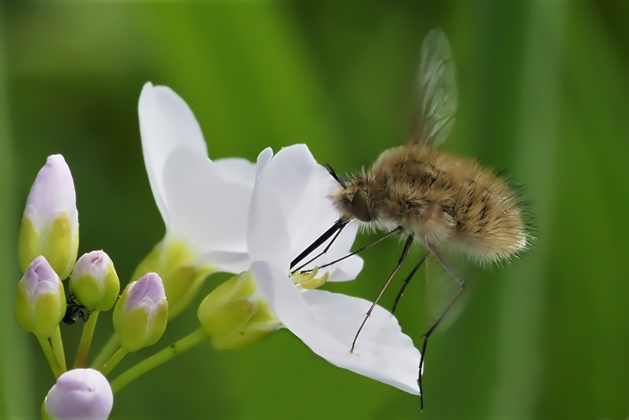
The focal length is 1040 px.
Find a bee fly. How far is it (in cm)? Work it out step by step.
Pixel: (432, 193)
Edges: (423, 407), (435, 29)
Apparent size = √((435 − 423)² + (407 − 29)²) = 378 px
Real size ≈ 2.0 cm
Distance from the camera = focal length × real size ÷ apparent size = 1040 × 2.0 ÷ 378 = 5.5 cm
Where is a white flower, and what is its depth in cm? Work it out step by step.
Pixel: (319, 309)
Edges: (259, 160), (410, 392)
Apparent size = √((410 − 259)² + (392 − 160)²) = 277 px
Real size ≈ 1.3 cm
Distance from the camera = focal length × real size ÷ apparent size = 1040 × 1.3 ÷ 277 = 4.9 cm
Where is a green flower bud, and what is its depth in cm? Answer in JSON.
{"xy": [50, 219], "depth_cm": 5.0}
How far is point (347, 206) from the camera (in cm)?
5.3
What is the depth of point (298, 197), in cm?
5.2
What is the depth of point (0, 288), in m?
0.070
